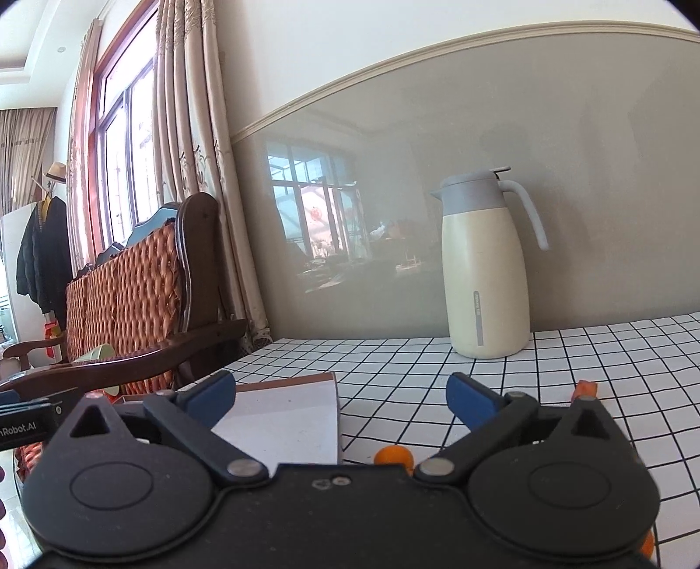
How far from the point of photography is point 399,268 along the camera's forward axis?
63.0cm

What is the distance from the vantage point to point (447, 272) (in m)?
0.466

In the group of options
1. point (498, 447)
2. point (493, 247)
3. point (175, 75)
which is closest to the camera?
point (498, 447)

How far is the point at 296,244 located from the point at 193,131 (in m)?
0.463

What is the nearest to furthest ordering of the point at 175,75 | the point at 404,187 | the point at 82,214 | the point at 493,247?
the point at 493,247 → the point at 404,187 → the point at 175,75 → the point at 82,214

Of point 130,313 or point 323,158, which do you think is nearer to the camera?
point 323,158

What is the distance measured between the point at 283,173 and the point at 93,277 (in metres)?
1.067

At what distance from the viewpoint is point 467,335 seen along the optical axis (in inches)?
17.55

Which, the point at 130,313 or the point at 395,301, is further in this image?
the point at 130,313

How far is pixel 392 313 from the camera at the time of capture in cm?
65.5

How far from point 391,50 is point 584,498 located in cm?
74.7

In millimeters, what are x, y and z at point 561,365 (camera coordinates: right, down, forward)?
(289, 90, 355)

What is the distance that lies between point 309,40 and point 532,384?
2.817 feet

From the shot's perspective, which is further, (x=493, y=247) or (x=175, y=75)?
(x=175, y=75)

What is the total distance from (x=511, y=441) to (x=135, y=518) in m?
0.082

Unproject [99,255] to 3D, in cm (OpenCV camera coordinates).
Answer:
(-113.7, -19.4, 121.2)

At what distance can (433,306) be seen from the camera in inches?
23.91

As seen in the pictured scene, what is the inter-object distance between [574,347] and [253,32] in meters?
1.090

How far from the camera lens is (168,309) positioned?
2.312 feet

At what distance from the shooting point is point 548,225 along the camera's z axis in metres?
0.468

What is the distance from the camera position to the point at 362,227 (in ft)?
2.141

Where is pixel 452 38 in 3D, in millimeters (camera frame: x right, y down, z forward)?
(217, -509, 465)

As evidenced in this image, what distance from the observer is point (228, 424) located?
0.380 meters
